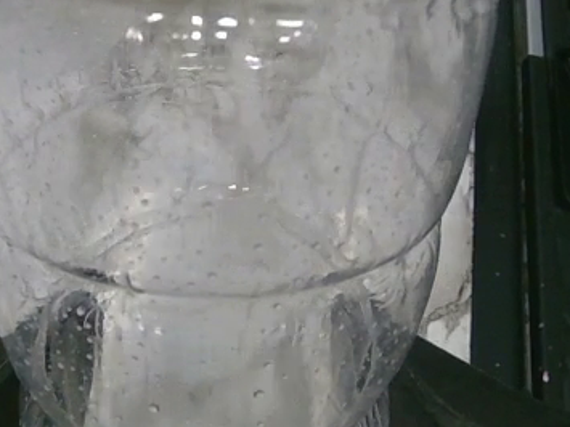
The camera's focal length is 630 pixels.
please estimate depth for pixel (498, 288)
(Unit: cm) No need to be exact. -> 34cm
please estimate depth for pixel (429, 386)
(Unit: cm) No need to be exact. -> 9cm
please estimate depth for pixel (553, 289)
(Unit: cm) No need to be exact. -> 34cm
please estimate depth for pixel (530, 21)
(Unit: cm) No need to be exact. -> 43cm
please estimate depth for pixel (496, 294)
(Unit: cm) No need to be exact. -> 33cm
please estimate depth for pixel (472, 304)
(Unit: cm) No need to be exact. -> 32cm
